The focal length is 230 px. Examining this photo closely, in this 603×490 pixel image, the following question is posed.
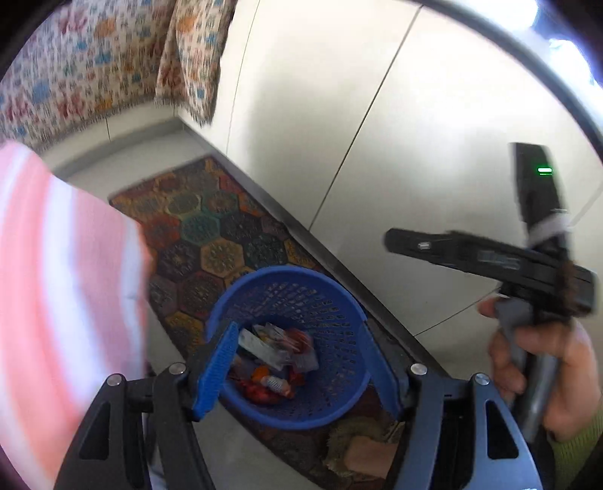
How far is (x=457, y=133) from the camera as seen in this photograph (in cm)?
25.3

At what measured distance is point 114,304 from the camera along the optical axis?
14.7 cm

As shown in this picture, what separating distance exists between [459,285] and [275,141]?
54.6 centimetres

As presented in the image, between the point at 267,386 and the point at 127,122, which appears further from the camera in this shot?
the point at 127,122

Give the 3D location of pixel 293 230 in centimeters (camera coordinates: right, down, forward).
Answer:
(-0.7, -9.5, 71.4)

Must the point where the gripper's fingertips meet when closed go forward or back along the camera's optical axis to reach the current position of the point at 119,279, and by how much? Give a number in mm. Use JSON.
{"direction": "forward", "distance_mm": 34}

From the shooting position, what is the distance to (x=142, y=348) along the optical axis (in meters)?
0.163

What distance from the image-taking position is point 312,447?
40.5cm

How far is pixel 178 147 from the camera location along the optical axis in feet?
2.743

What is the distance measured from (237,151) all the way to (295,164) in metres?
0.257

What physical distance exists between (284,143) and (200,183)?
394mm

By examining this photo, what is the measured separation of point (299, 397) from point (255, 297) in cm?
24.0

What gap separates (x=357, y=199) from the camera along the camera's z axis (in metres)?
0.467

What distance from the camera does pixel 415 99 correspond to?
26.9 centimetres

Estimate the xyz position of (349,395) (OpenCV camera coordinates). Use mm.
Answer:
(78, 198, 292)

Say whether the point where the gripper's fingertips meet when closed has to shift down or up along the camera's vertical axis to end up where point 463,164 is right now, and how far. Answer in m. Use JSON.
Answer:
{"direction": "up", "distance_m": 0.189}

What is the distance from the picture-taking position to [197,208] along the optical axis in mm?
688

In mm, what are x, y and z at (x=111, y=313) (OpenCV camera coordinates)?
(-147, 41, 138)

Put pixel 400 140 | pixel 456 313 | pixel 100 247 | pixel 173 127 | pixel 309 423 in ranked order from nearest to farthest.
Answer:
pixel 100 247
pixel 309 423
pixel 400 140
pixel 456 313
pixel 173 127

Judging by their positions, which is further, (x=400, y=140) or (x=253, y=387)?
(x=253, y=387)

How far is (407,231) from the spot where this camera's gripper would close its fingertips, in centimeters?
9.2

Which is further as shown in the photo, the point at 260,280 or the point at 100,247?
the point at 260,280

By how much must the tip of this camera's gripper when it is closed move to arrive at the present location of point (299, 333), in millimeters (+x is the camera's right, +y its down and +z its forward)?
(7, 128, 369)

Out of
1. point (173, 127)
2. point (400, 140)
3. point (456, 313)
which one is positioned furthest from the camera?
point (173, 127)

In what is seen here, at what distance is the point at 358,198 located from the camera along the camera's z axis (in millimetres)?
463

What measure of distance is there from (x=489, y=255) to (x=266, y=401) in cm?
46.5

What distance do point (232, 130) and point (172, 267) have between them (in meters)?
0.456
